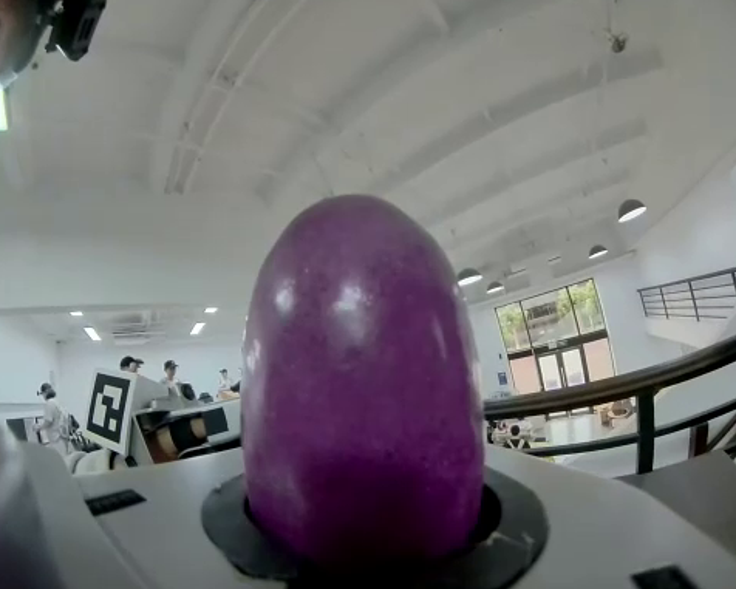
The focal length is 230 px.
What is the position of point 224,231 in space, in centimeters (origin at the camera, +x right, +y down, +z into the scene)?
(-169.2, -77.2, 252.5)

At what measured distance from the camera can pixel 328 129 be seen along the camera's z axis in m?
2.195

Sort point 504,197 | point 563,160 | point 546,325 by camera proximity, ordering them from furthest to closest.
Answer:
point 546,325
point 504,197
point 563,160

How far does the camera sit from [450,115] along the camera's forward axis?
234.5 centimetres

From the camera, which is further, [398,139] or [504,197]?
[504,197]

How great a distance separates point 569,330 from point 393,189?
6.246 metres

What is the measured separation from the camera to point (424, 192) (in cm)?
363.1

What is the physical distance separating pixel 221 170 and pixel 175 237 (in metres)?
0.867

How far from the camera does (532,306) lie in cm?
609.2

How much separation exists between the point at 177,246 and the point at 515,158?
15.236ft

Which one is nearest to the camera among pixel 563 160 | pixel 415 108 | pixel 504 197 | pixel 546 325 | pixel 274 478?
pixel 274 478

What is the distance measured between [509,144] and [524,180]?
3.037ft

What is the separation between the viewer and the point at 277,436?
0.171ft

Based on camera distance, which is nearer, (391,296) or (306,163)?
(391,296)

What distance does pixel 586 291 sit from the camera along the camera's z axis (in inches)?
199.65

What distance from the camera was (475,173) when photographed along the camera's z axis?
3.332 metres

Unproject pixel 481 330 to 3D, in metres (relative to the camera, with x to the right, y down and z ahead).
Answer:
(3.416, 1.034, 6.482)

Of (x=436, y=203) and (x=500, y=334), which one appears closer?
(x=436, y=203)

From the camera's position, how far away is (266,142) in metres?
2.159

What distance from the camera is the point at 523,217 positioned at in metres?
4.347

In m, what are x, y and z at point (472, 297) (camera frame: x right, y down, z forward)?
(3.112, 0.059, 6.578)

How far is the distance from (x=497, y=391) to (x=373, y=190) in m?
6.307

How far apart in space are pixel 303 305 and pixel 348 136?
2.918 metres
